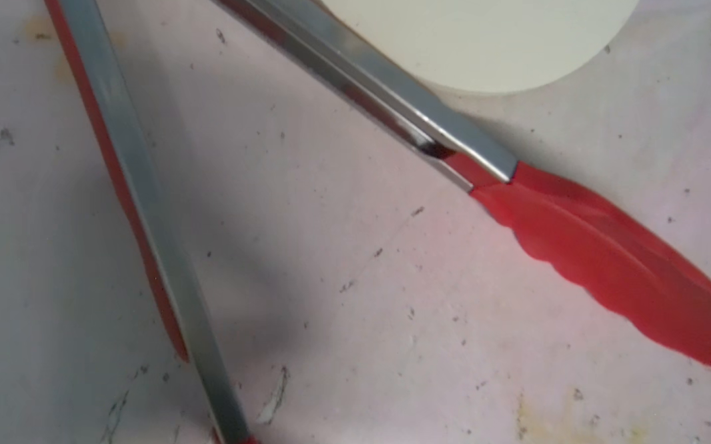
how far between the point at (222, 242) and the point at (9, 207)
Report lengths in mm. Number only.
54
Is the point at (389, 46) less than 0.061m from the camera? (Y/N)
N.
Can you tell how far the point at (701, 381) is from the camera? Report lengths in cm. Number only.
18.9
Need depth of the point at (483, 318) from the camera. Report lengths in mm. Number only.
152
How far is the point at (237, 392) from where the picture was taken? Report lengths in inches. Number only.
4.7
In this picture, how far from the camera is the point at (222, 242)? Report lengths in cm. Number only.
11.7
